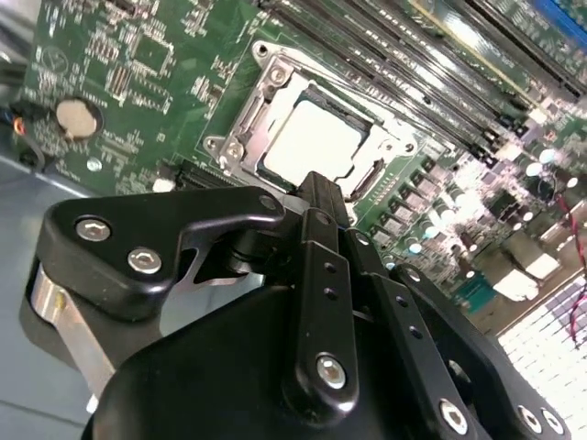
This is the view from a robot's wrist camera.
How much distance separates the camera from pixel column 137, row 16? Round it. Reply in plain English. 7 in.
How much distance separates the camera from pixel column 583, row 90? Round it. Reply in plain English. 7 in.
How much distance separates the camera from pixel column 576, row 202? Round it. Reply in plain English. 8 in.
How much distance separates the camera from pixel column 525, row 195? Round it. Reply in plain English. 9 in.
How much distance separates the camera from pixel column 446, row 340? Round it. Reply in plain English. 4 in.
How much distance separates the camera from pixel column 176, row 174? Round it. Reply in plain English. 8 in.
